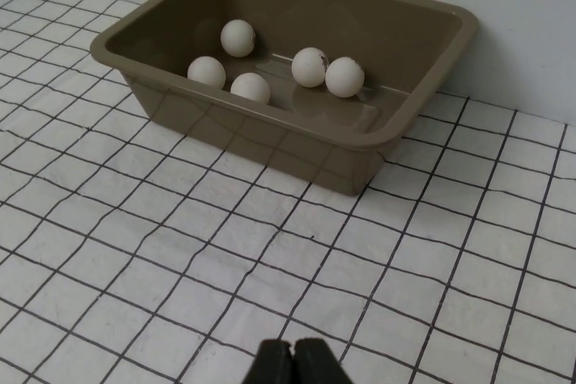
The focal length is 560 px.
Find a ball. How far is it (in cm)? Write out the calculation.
Position in the image: (344, 70)
Endpoints: (330, 91), (358, 64)
Size in the image = sqrt((358 - 330)^2 + (91 - 64)^2) = 39 px
Physical size ≈ 3.9 cm
Depth = focal length * physical size / size in the image = 560 * 3.9 / 39 = 56.0 cm
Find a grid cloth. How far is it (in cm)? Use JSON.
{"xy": [95, 255], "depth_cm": 48.4}
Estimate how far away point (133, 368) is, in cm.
41.0
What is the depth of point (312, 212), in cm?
50.5
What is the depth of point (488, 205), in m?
0.497
